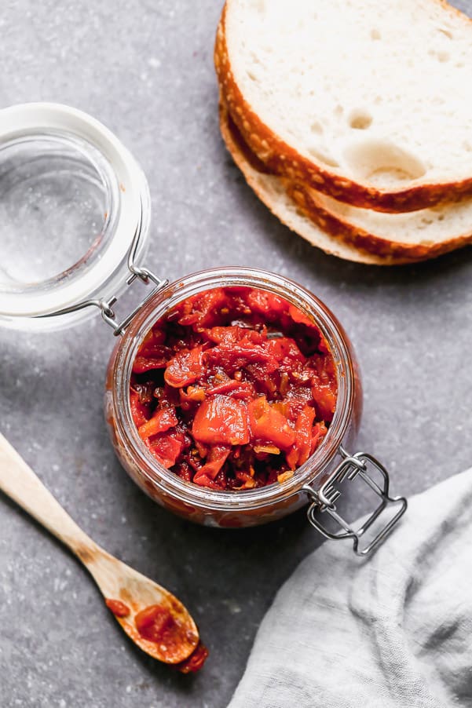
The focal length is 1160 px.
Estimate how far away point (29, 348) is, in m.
0.50
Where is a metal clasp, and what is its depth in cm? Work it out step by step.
Position in the image: (334, 494)
Edge pixels: (354, 551), (356, 452)
Span in the image = √((356 - 354)² + (551 - 452)²) = 99 px
Real span ≈ 3.7 cm
Distance = focal length · real span / span in the image = 1160 · 3.7 / 99 = 43.4 cm
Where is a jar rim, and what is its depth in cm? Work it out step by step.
Position in the image: (184, 293)
Edge pixels: (196, 505), (269, 271)
Span in the image = √((269 - 196)² + (505 - 271)²) = 245 px
Real span ≈ 9.0 cm
Distance = focal length · real span / span in the image = 1160 · 9.0 / 245 = 42.6 cm
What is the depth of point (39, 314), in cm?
44.0
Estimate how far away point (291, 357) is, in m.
0.44
